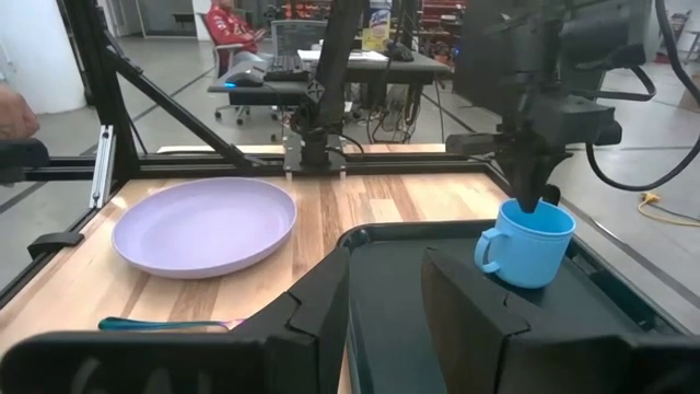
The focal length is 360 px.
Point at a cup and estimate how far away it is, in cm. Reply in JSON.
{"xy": [521, 246], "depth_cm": 41.8}
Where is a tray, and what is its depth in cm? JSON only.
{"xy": [395, 367], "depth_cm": 34.4}
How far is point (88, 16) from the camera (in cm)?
53.7
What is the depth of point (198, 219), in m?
0.562
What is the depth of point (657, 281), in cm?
181.3
